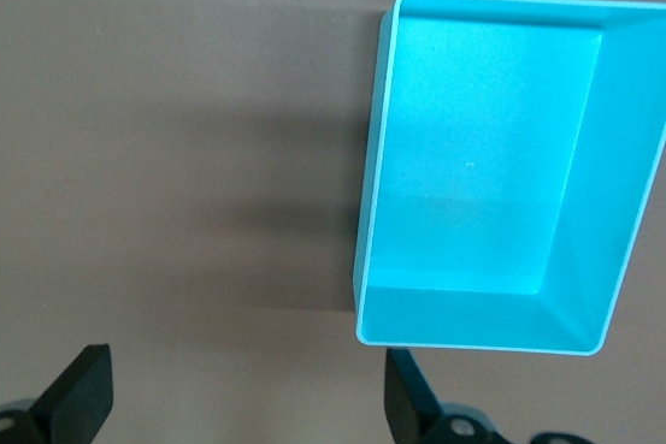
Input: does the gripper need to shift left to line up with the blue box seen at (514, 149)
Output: nope
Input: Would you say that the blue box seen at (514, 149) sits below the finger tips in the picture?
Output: Nope.
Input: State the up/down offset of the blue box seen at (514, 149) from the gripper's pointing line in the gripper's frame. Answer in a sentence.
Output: That's 0.065 metres up, gripper frame.
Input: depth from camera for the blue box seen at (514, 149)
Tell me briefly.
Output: Looks like 0.494 metres.
